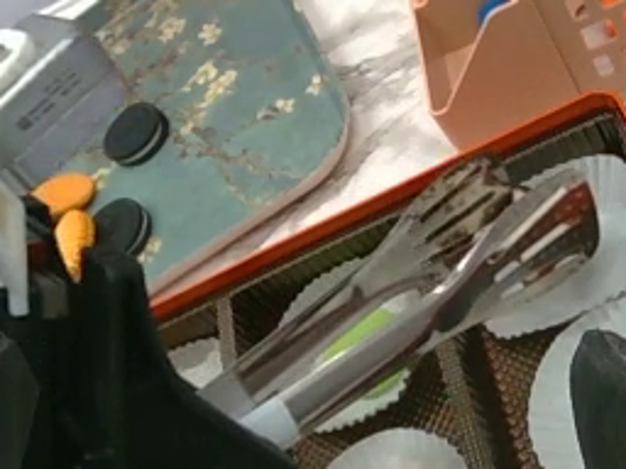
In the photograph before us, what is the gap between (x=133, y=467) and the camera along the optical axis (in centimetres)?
27.6

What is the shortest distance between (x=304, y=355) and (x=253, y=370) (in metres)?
0.02

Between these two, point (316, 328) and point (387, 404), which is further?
point (387, 404)

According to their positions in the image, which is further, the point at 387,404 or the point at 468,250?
the point at 387,404

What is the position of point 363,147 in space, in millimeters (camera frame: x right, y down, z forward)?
(29, -50, 551)

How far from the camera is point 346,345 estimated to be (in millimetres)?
351

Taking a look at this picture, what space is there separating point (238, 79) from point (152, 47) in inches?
4.20

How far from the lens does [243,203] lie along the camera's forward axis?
56.9 centimetres

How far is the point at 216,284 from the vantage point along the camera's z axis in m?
0.47

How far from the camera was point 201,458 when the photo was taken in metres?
0.29

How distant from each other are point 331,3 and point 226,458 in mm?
405

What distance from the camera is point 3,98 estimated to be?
230 millimetres

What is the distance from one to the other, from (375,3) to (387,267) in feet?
0.96

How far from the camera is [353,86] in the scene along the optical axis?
582 millimetres

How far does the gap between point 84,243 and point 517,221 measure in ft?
1.05

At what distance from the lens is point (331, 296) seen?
0.38 meters

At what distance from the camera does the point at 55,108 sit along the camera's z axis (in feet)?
0.78

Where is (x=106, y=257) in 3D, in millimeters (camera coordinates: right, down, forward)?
(-54, 6, 252)

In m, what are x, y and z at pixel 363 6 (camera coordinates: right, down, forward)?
(0.032, -0.148, 0.619)

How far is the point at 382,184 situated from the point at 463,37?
0.311ft
